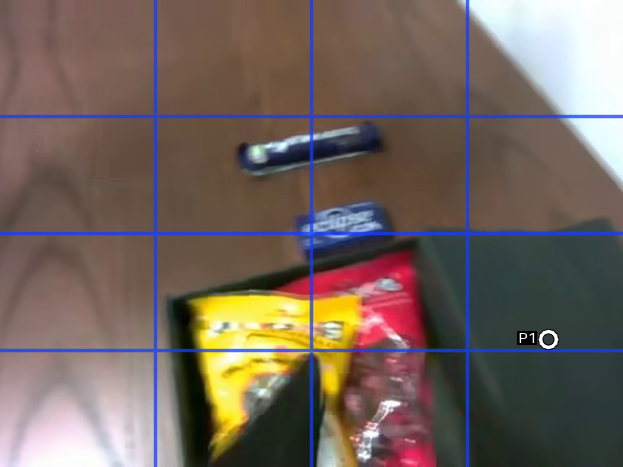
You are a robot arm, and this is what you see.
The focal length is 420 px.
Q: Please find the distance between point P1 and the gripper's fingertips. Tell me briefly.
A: Straight-line range from the fingertips to point P1: 28.1 centimeters.
